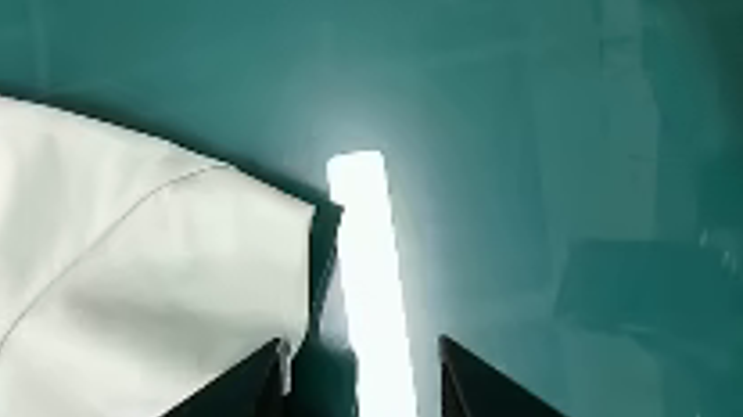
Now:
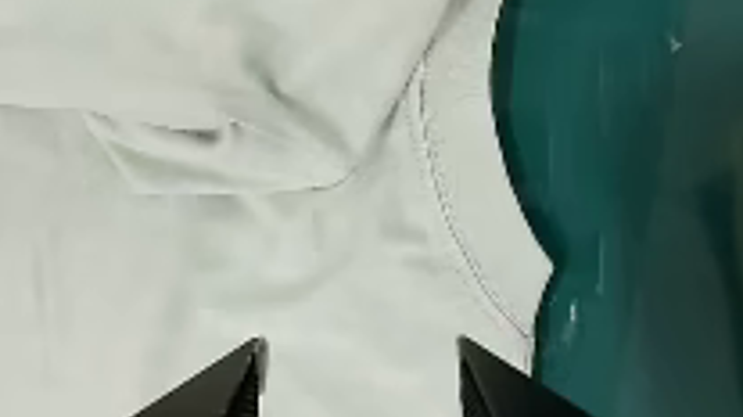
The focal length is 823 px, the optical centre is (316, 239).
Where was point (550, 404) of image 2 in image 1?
on the gripper
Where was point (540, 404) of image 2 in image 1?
on the gripper
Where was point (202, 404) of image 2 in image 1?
on the gripper
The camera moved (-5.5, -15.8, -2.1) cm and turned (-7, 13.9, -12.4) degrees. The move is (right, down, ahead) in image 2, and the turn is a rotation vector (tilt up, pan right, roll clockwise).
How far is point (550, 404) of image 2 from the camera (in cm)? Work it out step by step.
In image 1: it moves with the camera, so can't triangulate
Estimated depth ≈ 13.4 cm
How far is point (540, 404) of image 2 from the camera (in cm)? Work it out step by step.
In image 1: it moves with the camera, so can't triangulate
Estimated depth ≈ 13.4 cm
